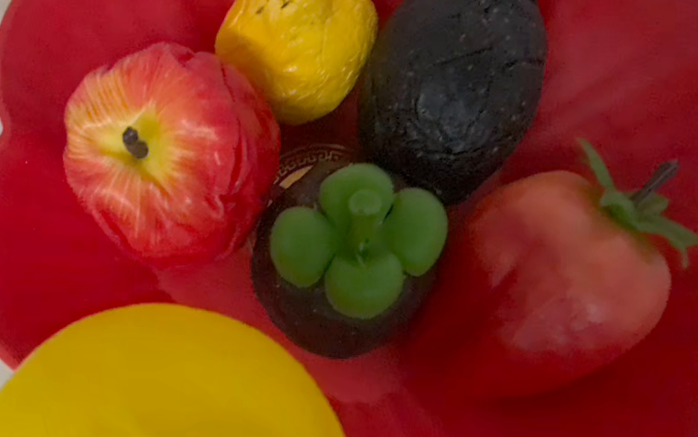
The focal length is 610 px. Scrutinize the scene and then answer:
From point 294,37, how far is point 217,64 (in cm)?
3.6

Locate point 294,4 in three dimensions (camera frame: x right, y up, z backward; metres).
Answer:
(-0.020, 0.063, -0.211)

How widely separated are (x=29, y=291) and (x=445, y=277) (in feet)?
0.459

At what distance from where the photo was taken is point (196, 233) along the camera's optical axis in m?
0.183

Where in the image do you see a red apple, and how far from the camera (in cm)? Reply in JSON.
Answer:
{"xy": [167, 154], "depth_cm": 17.6}

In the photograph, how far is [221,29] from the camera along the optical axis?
23.0 cm

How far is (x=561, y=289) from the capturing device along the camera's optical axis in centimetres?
19.3

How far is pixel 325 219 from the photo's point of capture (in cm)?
19.1

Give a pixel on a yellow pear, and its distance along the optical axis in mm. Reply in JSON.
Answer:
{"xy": [299, 35], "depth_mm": 216}

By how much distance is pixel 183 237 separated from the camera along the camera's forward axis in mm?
184

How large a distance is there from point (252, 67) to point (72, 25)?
0.069m

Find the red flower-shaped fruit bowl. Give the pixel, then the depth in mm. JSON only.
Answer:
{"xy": [631, 35], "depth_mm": 246}

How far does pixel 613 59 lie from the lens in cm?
24.9

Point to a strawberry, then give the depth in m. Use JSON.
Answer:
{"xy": [566, 288], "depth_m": 0.193}

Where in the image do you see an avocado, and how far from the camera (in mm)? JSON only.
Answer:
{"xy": [453, 63], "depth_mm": 216}

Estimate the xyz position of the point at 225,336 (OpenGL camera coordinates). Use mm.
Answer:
(-18, -16, -89)

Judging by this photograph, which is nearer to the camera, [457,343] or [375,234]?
[375,234]

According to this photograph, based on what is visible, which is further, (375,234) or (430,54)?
(430,54)

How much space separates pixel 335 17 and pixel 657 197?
0.360 ft

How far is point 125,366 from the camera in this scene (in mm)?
81

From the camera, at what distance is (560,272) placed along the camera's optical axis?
0.637 feet

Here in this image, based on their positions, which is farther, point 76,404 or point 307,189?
point 307,189
